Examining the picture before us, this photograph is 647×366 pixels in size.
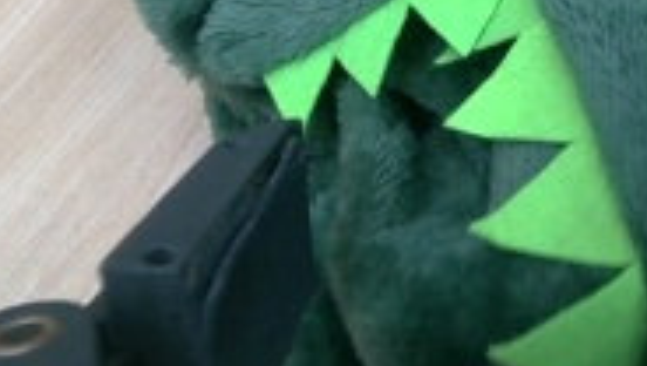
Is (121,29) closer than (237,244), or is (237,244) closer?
(237,244)

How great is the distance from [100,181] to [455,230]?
0.143 meters

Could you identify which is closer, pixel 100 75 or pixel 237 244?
pixel 237 244

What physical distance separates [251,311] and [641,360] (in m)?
0.054

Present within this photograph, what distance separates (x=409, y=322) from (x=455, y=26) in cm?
3.8

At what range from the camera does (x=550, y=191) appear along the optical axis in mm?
83

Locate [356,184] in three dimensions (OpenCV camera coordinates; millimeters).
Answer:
(4, 0, 95)

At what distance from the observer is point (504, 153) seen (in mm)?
86

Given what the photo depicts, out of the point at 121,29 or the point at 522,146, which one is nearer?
the point at 522,146

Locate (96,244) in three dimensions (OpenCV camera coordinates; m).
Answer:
(-0.056, 0.015, 0.210)

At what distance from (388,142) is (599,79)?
0.027 meters

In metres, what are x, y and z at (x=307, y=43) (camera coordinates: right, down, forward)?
(-0.002, -0.018, 0.099)

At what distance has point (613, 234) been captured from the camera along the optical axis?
0.264 feet

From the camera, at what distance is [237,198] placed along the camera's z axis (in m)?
0.085

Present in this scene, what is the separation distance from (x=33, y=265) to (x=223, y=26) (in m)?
0.126

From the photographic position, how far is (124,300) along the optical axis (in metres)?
0.074

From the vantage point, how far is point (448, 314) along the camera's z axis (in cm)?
10.7

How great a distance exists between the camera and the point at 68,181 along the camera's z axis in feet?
0.706

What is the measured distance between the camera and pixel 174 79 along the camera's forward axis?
0.216 meters

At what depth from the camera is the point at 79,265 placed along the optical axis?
8.26 inches
